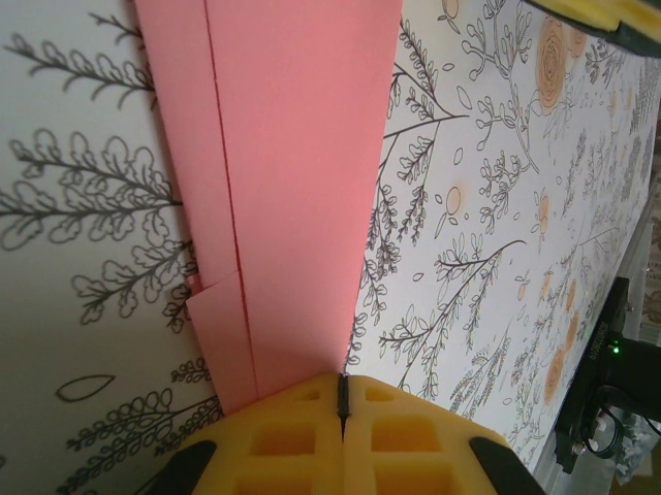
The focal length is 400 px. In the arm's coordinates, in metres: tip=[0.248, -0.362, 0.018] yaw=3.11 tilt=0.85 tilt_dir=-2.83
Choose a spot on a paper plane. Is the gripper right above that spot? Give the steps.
Paper plane: pixel (300, 186)
Where the gripper would land: (329, 389)
Gap right in the image ≈ -0.010 m
Gap up in the image ≈ 0.049 m
Image right, in the arm's axes = (cos(yaw), sin(yaw)) = (cos(3.11), sin(3.11)) = (-1.000, 0.032)
Image up, in the arm's axes = (-sin(yaw), cos(yaw)) = (-0.032, -1.000)
Move = gap right * image right + gap up * image up = -0.010 * (-1.000, 0.032) + 0.049 * (-0.032, -1.000) = (0.008, -0.049) m
New position = tip + move = (0.248, -0.362) + (0.008, -0.049) = (0.256, -0.411) m
Distance to move = sqrt(0.008^2 + (-0.049)^2) = 0.050 m
Lined up (within 0.02 m)? 0.050 >= 0.02, so no
